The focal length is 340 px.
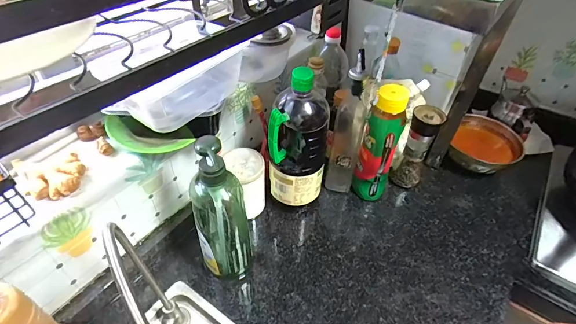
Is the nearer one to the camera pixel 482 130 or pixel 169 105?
pixel 169 105

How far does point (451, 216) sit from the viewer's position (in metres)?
0.691

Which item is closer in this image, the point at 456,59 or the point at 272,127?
the point at 272,127

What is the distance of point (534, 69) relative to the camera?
0.871 metres

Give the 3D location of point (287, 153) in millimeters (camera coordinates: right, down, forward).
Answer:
(-2, -16, 607)

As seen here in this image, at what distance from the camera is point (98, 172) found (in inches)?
17.97

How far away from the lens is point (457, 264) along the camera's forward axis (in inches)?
24.12

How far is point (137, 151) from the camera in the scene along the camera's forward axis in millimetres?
479

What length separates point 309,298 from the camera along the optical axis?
55.7cm

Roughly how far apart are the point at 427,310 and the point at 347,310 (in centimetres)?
13.0

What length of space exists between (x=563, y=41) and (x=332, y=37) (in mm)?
578

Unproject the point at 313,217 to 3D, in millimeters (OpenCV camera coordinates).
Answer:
(51, 111, 676)

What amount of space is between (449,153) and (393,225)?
22.9 centimetres

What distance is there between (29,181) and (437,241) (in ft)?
2.178

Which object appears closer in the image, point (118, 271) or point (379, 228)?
point (118, 271)

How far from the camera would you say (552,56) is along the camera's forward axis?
2.759ft

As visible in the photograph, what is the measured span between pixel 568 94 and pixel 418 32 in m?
0.463

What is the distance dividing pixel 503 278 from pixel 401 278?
7.23 inches

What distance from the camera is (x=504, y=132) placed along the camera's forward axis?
0.792m

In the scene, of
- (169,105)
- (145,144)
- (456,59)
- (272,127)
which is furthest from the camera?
(456,59)

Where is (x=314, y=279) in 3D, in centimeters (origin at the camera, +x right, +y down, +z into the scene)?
(4.7, 20.4, 58.2)

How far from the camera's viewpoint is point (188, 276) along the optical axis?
0.578 metres

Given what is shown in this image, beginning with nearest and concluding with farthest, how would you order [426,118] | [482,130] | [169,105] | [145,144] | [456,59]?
[169,105] < [145,144] < [426,118] < [456,59] < [482,130]
